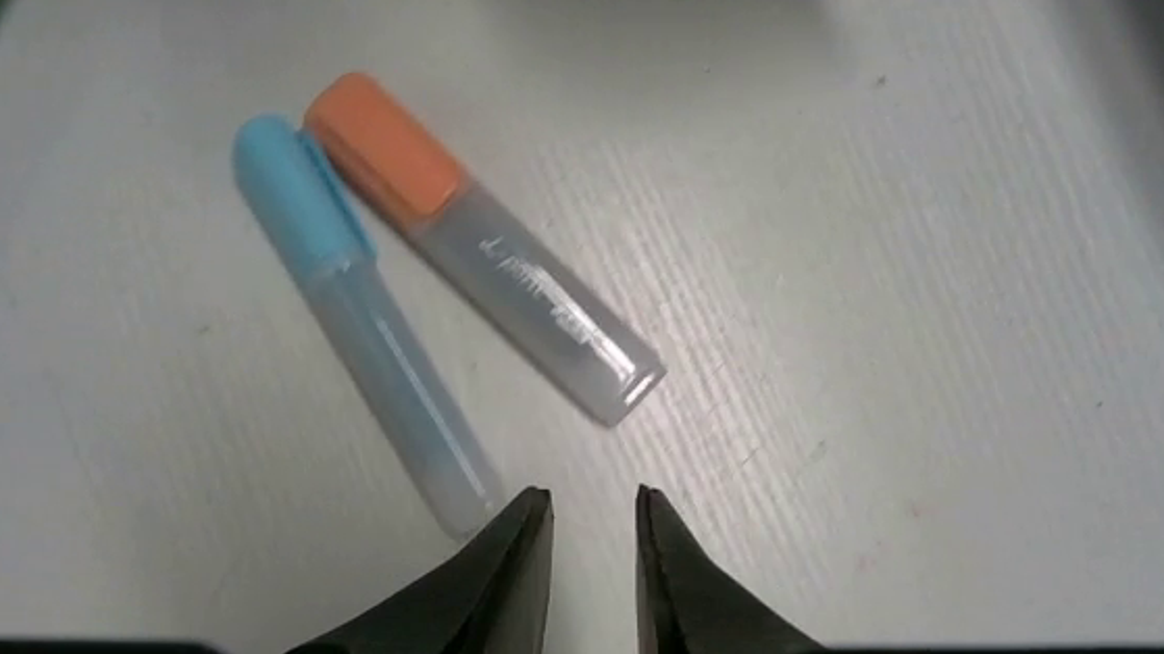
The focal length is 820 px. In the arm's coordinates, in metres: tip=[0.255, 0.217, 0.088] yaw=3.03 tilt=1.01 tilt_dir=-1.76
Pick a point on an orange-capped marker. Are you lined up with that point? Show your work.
Orange-capped marker: at (482, 248)
Where the gripper would land if lowered straight down: (570, 510)
Offset right in the image: about -0.026 m
Offset up in the image: about 0.068 m
Image right, in the arm's axes = (cos(yaw), sin(yaw)) = (cos(3.03), sin(3.03)) = (-0.994, 0.111)
Image up, in the arm's axes = (-sin(yaw), cos(yaw)) = (-0.111, -0.994)
Move = offset right * image right + offset up * image up = -0.026 * (-0.994, 0.111) + 0.068 * (-0.111, -0.994) = (0.018, -0.070) m
Goal = tip + move = (0.255, 0.217) + (0.018, -0.070) = (0.273, 0.147) m
Distance to move = sqrt(0.018^2 + (-0.070)^2) = 0.072 m
Lined up (within 0.02 m)? 0.072 >= 0.02, so no
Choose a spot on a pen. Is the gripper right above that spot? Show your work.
Pen: at (286, 178)
Where the gripper would land if lowered straight down: (570, 510)
Offset right in the image: about -0.075 m
Offset up in the image: about 0.082 m
Image right, in the arm's axes = (cos(yaw), sin(yaw)) = (cos(3.03), sin(3.03)) = (-0.994, 0.111)
Image up, in the arm's axes = (-sin(yaw), cos(yaw)) = (-0.111, -0.994)
Move = offset right * image right + offset up * image up = -0.075 * (-0.994, 0.111) + 0.082 * (-0.111, -0.994) = (0.065, -0.090) m
Goal = tip + move = (0.255, 0.217) + (0.065, -0.090) = (0.320, 0.127) m
Distance to move = sqrt(0.065^2 + (-0.090)^2) = 0.111 m
Lined up (within 0.02 m)? 0.111 >= 0.02, so no
